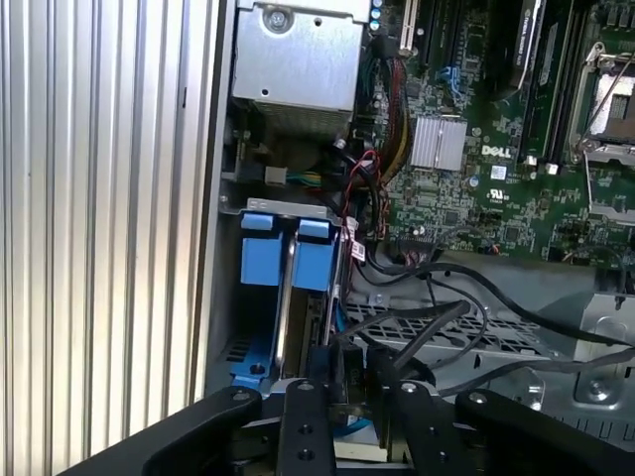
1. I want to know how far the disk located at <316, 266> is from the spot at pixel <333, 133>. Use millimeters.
113
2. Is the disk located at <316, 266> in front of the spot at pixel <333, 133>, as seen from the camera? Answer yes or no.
Yes.
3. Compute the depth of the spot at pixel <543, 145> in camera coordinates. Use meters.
0.319
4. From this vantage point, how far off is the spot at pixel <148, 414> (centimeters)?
39.8
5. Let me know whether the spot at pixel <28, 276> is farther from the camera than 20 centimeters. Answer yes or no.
Yes.
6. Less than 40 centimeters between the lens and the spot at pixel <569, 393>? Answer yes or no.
Yes.
